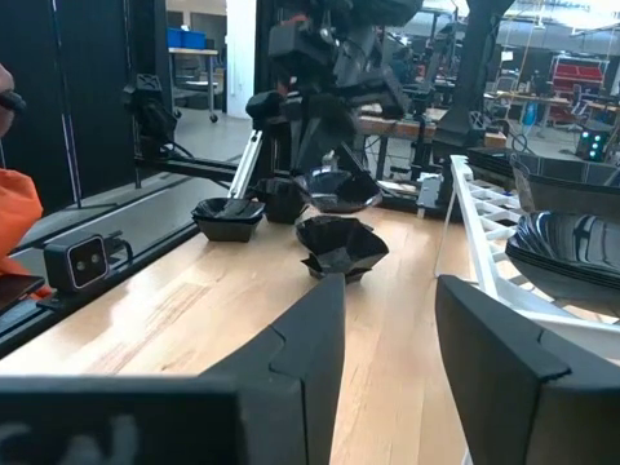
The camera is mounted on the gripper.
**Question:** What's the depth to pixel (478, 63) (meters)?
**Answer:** 0.61

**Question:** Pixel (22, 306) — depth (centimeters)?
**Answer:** 41

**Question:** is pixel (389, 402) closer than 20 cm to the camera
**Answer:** No.

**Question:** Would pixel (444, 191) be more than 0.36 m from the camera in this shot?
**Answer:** Yes.

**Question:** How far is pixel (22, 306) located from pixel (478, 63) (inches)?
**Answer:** 25

